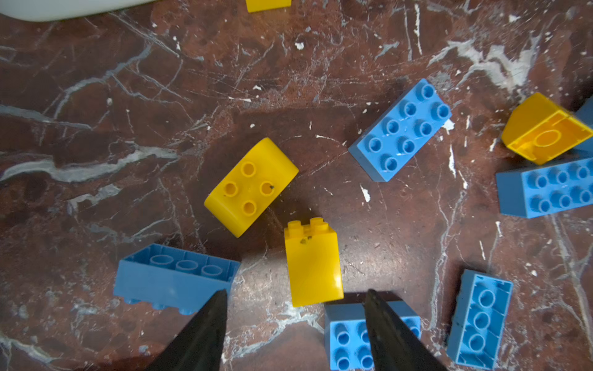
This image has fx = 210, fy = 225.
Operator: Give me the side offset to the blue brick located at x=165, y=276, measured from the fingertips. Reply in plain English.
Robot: For the fingers to line up with the blue brick located at x=165, y=276, the hand should shift 7.3 cm to the left.
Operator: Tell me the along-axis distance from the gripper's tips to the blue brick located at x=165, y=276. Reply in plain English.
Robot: Projected onto the approach axis, the distance from the fingertips to the blue brick located at x=165, y=276 comes to 2.4 cm.
